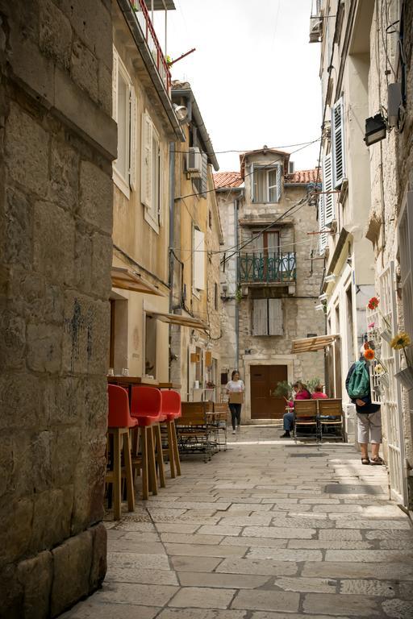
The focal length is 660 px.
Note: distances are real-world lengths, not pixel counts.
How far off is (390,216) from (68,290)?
11.7ft

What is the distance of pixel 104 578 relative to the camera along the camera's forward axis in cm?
352

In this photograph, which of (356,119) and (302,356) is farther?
(302,356)

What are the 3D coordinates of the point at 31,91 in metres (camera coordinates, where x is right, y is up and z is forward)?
(-0.78, 0.97, 2.92)

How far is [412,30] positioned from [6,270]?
315cm

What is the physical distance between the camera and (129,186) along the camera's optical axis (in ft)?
32.7

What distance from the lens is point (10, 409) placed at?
8.88 feet

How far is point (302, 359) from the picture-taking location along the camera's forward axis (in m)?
24.4

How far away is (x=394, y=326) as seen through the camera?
5438mm

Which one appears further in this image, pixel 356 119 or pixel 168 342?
pixel 168 342

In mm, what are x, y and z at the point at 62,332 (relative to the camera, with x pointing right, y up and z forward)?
(-701, -112, 3201)

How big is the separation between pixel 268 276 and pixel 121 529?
20.7 metres

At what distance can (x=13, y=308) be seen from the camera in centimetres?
276

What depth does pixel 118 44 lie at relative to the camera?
30.9ft

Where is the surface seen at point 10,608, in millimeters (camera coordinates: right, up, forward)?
(-766, -1174, 2574)

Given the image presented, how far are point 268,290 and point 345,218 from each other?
12.7 metres

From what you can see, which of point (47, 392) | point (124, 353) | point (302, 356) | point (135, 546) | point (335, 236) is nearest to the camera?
point (47, 392)

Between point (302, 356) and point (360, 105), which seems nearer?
point (360, 105)

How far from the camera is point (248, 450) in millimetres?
11578

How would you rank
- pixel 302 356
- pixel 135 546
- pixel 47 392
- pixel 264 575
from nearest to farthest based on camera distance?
pixel 47 392 < pixel 264 575 < pixel 135 546 < pixel 302 356

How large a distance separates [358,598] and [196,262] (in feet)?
45.7

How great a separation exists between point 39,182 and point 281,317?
22.2 meters

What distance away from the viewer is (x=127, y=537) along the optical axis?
462 centimetres
